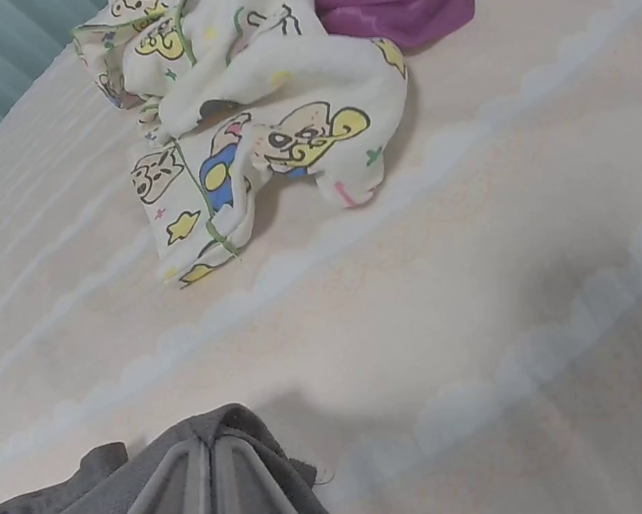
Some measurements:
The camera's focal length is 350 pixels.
Question: What's the distance from my viewpoint to the spot at x=222, y=312?
[A] 0.15 m [B] 0.10 m
Answer: [A]

Question: What's the distance from my viewpoint to the spot at x=277, y=53?
[A] 0.58 m [B] 0.22 m [C] 0.13 m [D] 0.35 m
Answer: [C]

Question: What's the distance from my viewpoint to the spot at x=22, y=107?
[A] 0.65 m [B] 0.33 m
Answer: [A]

Question: What's the distance from my viewpoint to the spot at x=365, y=442?
[A] 0.11 m [B] 0.05 m [C] 0.24 m [D] 0.02 m
Answer: [A]

